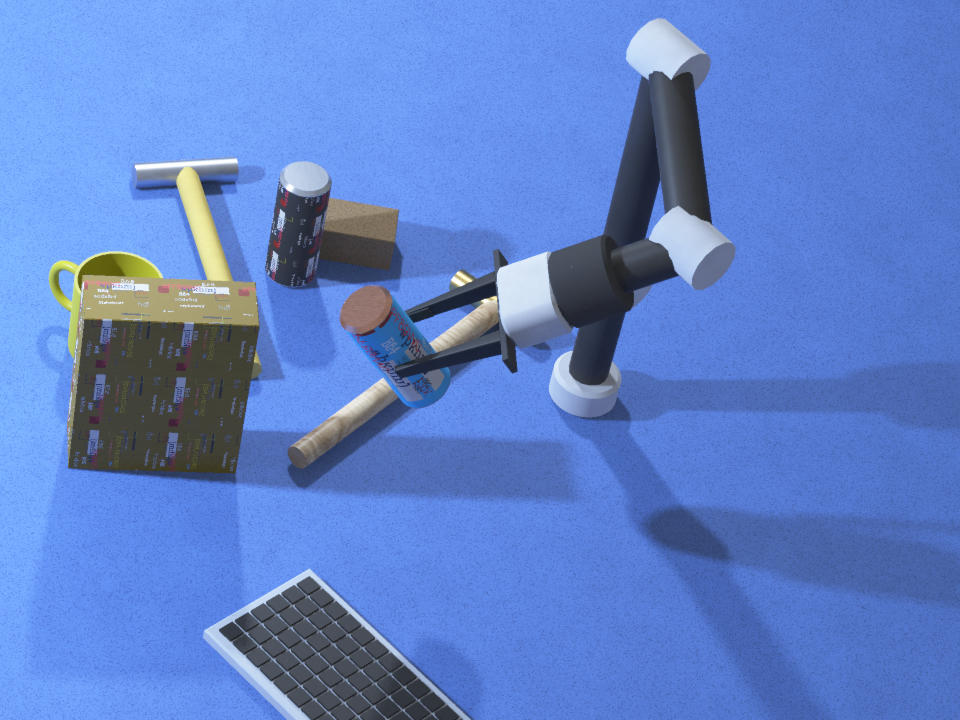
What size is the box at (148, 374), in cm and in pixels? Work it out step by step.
Actual span ≈ 16.6 cm
Edge pixels: (72, 371), (250, 379)
Span in the image = √((250 - 72)² + (379 - 371)²) = 178 px
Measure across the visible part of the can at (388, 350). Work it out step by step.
Actual span ≈ 5.2 cm
Edge pixels: (372, 364), (417, 329)
Span in the image = √((417 - 372)² + (364 - 329)²) = 57 px
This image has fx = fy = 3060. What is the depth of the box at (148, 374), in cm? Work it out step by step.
Depth = focal length · actual span / span in the image = 3060 · 16.6 / 178 = 285.4 cm
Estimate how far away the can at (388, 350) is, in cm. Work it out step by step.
Depth = focal length · actual span / span in the image = 3060 · 5.2 / 57 = 279.2 cm
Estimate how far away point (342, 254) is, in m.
3.188
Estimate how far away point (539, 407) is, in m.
3.093
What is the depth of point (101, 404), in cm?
286.8
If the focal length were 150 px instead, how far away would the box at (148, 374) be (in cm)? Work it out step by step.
Depth = focal length · actual span / span in the image = 150 · 16.6 / 178 = 14.0 cm
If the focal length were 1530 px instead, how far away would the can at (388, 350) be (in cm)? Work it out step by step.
Depth = focal length · actual span / span in the image = 1530 · 5.2 / 57 = 139.6 cm
